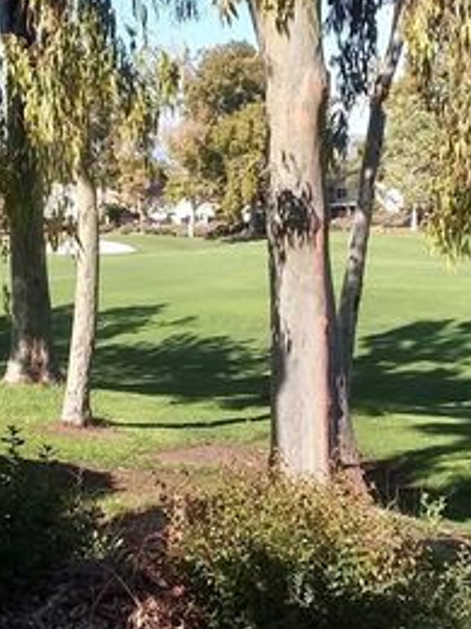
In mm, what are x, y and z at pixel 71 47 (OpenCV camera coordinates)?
(-962, -1563, 7383)

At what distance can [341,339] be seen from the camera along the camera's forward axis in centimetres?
1100

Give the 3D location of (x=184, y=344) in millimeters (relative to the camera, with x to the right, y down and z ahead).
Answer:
(-1082, 638, 27053)

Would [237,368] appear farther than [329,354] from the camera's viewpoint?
Yes

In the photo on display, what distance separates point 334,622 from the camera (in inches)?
192

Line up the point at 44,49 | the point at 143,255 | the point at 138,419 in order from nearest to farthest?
the point at 44,49 < the point at 138,419 < the point at 143,255

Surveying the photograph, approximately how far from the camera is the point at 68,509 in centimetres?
602

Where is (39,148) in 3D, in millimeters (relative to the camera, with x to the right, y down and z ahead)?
(-1164, -984, 7516)

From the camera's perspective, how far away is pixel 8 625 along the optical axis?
5.39 m

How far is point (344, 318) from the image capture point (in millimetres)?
11478

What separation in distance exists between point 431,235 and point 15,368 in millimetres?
9993

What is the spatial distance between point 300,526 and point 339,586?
0.88 ft

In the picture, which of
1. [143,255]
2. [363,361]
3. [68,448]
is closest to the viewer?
[68,448]

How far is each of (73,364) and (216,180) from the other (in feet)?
164

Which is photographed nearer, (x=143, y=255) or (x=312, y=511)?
(x=312, y=511)

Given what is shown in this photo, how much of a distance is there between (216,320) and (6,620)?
82.6 feet

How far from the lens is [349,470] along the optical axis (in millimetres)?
8992

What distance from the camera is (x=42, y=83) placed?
7.33m

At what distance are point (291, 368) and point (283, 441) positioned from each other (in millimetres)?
463

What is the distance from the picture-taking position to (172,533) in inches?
201

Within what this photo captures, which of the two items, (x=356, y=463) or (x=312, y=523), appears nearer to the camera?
(x=312, y=523)

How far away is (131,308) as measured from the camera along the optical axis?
33858 mm

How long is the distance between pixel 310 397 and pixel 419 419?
10.6m
